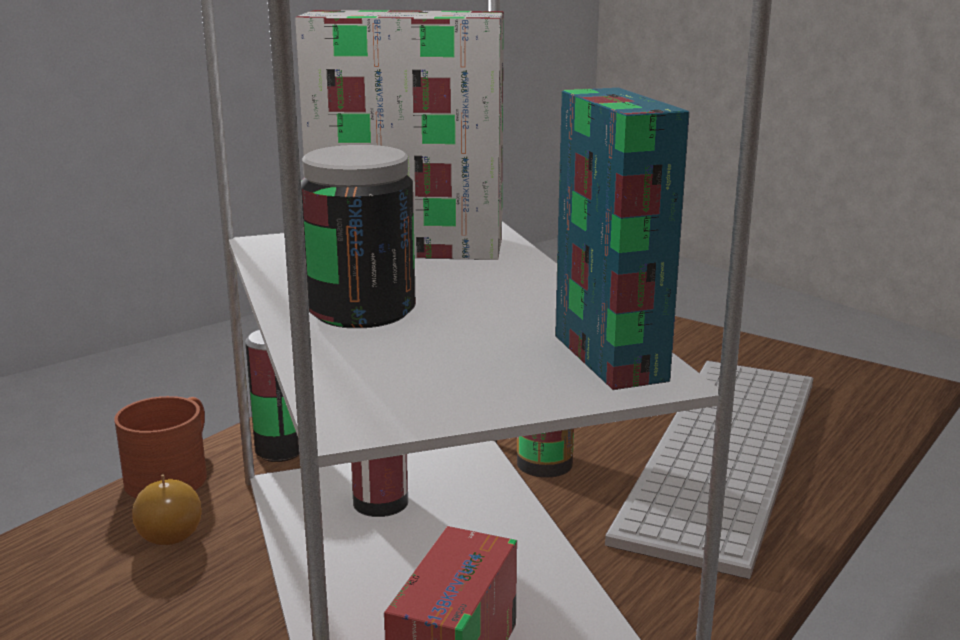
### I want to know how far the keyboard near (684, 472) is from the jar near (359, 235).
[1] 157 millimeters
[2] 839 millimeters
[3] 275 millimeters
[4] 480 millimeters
[4] 480 millimeters

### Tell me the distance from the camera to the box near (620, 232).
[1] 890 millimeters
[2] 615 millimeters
[2] 615 millimeters

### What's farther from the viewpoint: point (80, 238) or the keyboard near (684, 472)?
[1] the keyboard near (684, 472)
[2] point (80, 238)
[2] point (80, 238)

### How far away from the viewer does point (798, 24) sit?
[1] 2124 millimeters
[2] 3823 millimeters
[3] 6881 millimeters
[2] 3823 millimeters

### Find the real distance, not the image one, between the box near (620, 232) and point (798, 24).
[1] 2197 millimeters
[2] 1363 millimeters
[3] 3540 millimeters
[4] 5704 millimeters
[3] 3540 millimeters

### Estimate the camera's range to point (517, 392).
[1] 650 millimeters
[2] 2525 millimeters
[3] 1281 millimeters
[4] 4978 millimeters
[1] 650 millimeters

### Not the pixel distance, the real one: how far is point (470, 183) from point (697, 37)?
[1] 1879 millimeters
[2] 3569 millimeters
[2] 3569 millimeters

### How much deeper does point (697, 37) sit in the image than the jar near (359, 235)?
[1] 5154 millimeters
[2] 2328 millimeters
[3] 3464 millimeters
[3] 3464 millimeters

